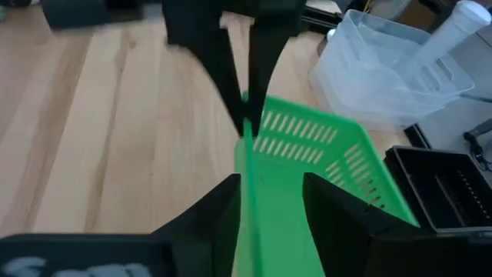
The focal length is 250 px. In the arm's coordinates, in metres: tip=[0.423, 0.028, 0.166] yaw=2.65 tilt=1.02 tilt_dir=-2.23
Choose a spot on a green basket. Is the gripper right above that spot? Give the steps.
Green basket: at (310, 141)
Spot straight below the gripper: (256, 202)
Error right in the image: about 0.068 m
Error up in the image: about 0.087 m
Image right, in the arm's axes = (cos(yaw), sin(yaw)) = (cos(2.65), sin(2.65)) = (-0.882, 0.472)
Image up, in the arm's axes = (-sin(yaw), cos(yaw)) = (-0.472, -0.882)
Move = error right * image right + error up * image up = 0.068 * (-0.882, 0.472) + 0.087 * (-0.472, -0.882) = (-0.101, -0.045) m
Goal = tip + move = (0.423, 0.028) + (-0.101, -0.045) = (0.322, -0.017) m
Length of the move = sqrt((-0.101)^2 + (-0.045)^2) = 0.111 m
Lined up (within 0.02 m)? 0.111 >= 0.02, so no
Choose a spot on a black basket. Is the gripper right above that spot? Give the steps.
Black basket: at (444, 188)
Spot straight below the gripper: (256, 202)
Error right in the image: about 0.351 m
Error up in the image: about 0.121 m
Image right, in the arm's axes = (cos(yaw), sin(yaw)) = (cos(2.65), sin(2.65)) = (-0.882, 0.472)
Image up, in the arm's axes = (-sin(yaw), cos(yaw)) = (-0.472, -0.882)
Move = error right * image right + error up * image up = 0.351 * (-0.882, 0.472) + 0.121 * (-0.472, -0.882) = (-0.367, 0.059) m
Goal = tip + move = (0.423, 0.028) + (-0.367, 0.059) = (0.056, 0.087) m
Length of the move = sqrt((-0.367)^2 + 0.059^2) = 0.372 m
Lined up (within 0.02 m)? 0.372 >= 0.02, so no
